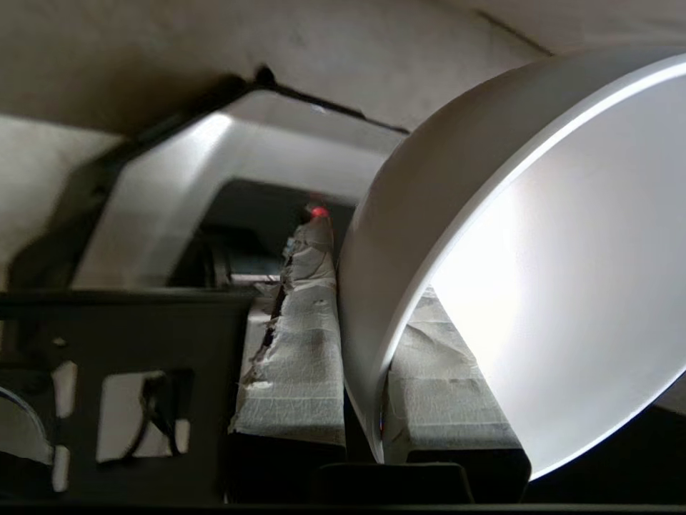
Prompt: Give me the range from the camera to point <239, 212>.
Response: 471 mm

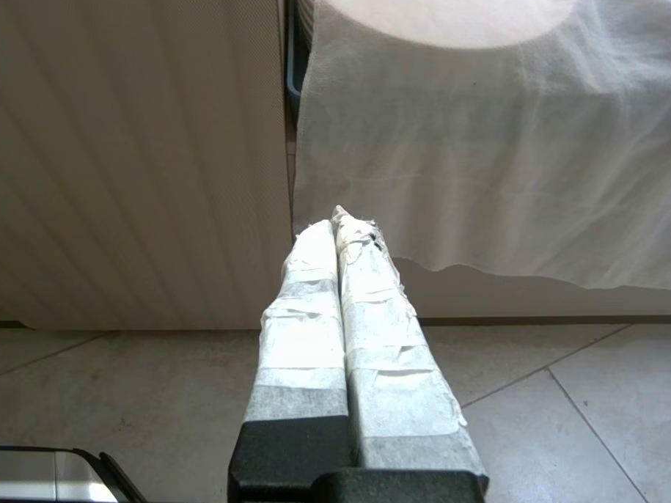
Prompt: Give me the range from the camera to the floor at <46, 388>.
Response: 650 mm

